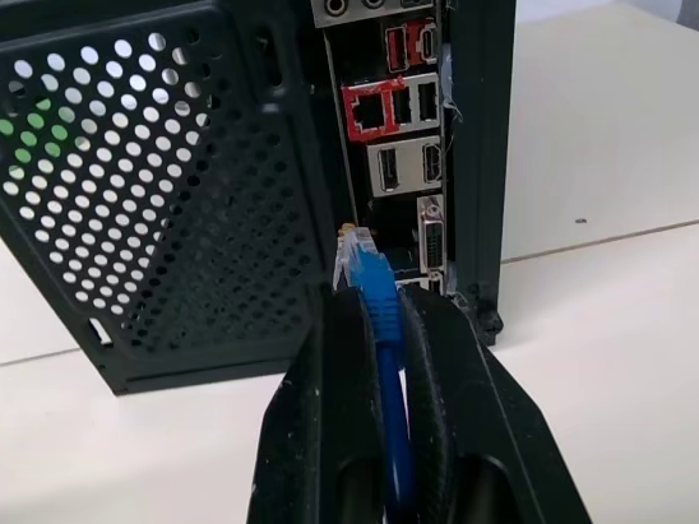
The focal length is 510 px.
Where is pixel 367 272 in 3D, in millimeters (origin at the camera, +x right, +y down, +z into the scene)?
(4, 2, 98)

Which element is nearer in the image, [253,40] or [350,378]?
[350,378]

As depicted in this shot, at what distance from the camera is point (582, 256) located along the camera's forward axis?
0.843 feet

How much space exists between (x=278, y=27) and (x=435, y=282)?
0.378ft

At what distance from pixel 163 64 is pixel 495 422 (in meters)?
0.136

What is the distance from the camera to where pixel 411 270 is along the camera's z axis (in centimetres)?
20.5

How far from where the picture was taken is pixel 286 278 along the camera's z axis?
0.671 ft

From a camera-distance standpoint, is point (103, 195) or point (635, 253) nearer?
point (103, 195)

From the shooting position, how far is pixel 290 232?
0.189m

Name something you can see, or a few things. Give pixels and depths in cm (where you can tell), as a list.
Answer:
- blue ethernet cable (379,296)
- red-framed port (367,109): 16.3 cm

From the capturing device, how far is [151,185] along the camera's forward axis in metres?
0.172

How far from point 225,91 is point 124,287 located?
94 millimetres

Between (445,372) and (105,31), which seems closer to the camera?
(445,372)

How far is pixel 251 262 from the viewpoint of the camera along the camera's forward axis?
196 millimetres

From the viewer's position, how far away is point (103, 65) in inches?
5.71

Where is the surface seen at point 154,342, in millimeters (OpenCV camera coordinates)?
(-86, 36, 219)

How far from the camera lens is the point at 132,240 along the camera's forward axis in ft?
0.608
